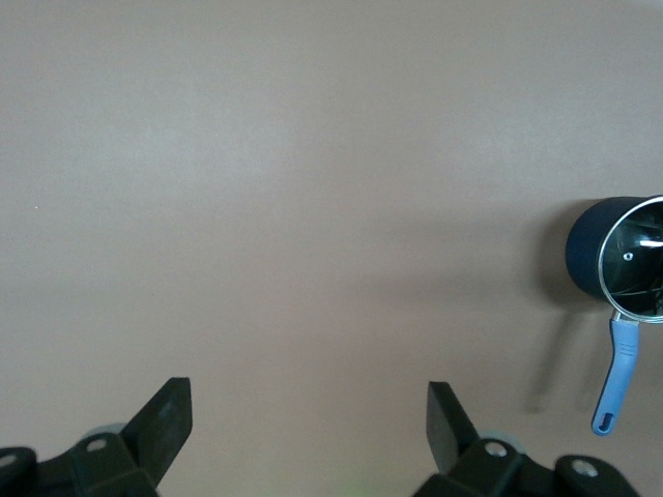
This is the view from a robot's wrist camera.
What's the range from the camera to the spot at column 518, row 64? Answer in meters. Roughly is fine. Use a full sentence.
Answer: Along the camera's viewing axis, the spot at column 518, row 64 is 0.56 m out.
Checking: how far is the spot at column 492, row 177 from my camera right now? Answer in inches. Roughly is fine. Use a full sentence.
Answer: The depth of the spot at column 492, row 177 is 23 in.
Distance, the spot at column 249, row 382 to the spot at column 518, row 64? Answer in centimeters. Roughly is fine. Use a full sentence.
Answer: The real-world distance between the spot at column 249, row 382 and the spot at column 518, row 64 is approximately 62 cm.
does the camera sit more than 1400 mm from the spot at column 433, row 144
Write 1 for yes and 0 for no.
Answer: 0
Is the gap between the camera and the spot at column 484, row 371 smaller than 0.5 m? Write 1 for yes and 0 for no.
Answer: 0
